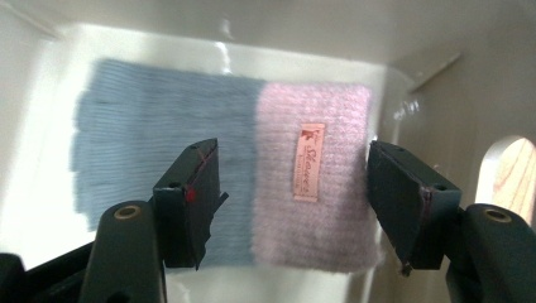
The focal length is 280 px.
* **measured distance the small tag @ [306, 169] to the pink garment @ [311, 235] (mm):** 24
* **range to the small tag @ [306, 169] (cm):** 10.2
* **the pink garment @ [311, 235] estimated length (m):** 0.079
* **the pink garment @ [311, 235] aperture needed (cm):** 4.2
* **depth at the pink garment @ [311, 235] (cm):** 9.7
